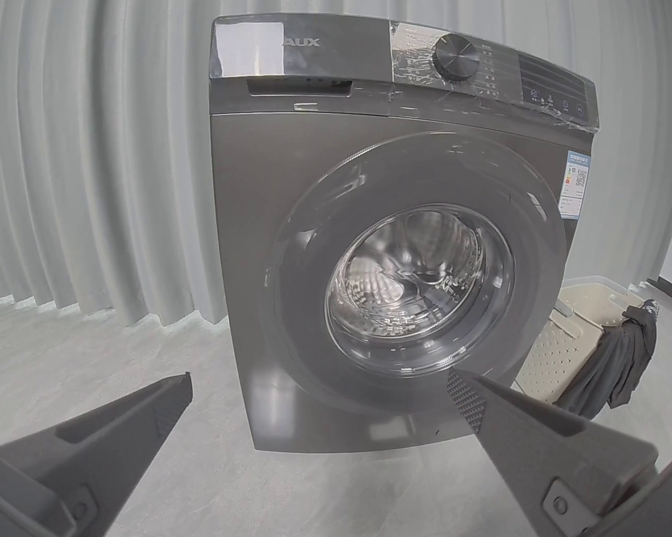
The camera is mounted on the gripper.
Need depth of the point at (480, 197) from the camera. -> 321 millimetres
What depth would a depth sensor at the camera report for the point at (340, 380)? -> 439 millimetres
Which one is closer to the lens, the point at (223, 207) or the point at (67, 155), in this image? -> the point at (223, 207)
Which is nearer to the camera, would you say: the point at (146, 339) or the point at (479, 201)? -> the point at (479, 201)
